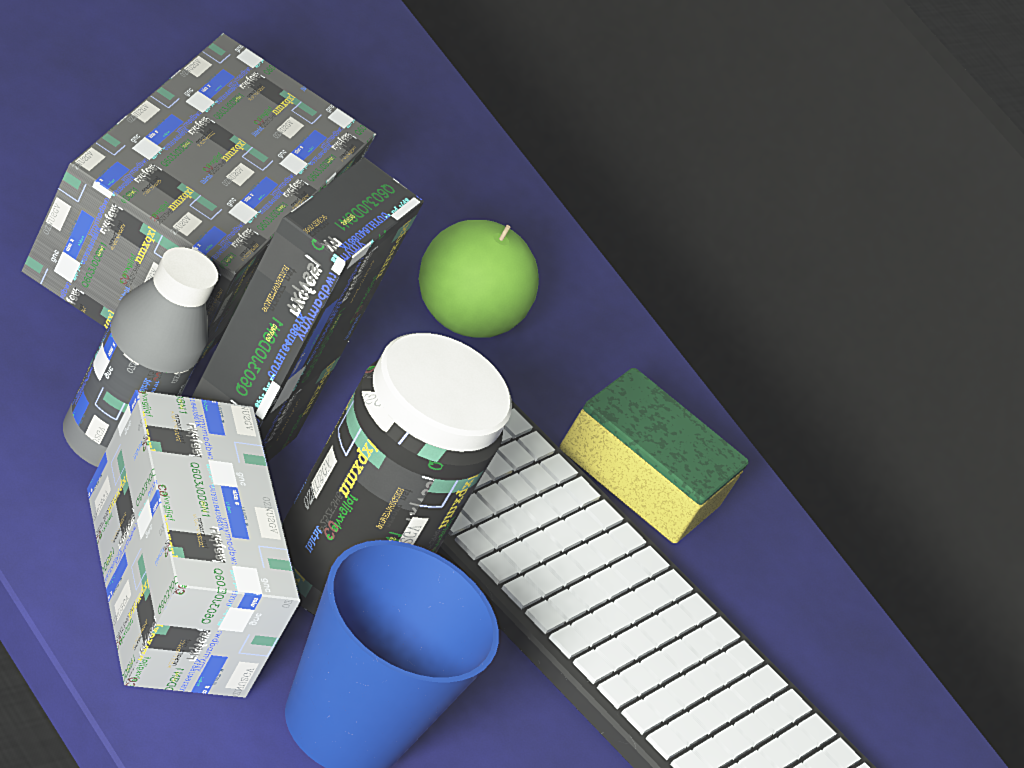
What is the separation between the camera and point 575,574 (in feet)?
5.840

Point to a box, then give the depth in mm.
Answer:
[192, 183], 1775 mm

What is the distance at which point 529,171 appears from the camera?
2067 millimetres

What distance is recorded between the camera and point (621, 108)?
235.6 centimetres

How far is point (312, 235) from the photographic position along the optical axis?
1621mm

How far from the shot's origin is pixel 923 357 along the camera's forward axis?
217.4 cm

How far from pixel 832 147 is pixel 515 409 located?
0.441 meters

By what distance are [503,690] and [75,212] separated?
1.133 ft

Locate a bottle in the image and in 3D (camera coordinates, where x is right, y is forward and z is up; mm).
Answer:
[143, 349], at (-187, 1656, 18)

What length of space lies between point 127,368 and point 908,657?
503 mm

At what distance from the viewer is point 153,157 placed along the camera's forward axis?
1.777 metres

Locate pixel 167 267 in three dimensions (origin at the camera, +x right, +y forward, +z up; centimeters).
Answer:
(-17.4, 164.3, 5.9)

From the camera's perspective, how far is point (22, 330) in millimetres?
1758

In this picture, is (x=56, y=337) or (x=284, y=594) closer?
(x=284, y=594)

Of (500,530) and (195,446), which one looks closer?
(195,446)

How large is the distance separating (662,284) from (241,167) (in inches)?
23.85

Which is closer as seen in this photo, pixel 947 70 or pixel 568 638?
pixel 568 638

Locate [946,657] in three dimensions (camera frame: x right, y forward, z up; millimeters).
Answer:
(293, 2196, -184)

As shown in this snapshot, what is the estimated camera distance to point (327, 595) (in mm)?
1576
